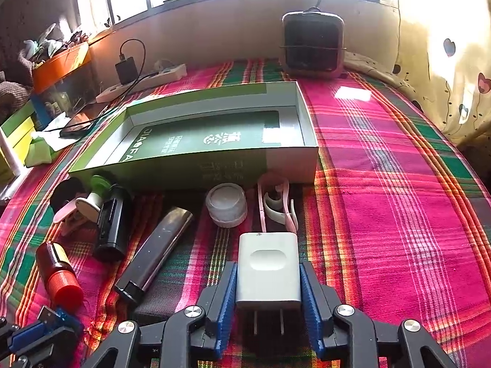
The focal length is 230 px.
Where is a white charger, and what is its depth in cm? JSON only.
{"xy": [268, 262], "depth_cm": 11.2}
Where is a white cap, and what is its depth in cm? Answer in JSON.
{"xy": [225, 199], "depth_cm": 14.8}
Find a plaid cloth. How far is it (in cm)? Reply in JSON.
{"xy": [400, 228], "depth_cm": 14.5}
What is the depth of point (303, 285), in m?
0.103
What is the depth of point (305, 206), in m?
0.163
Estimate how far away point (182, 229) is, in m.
0.148
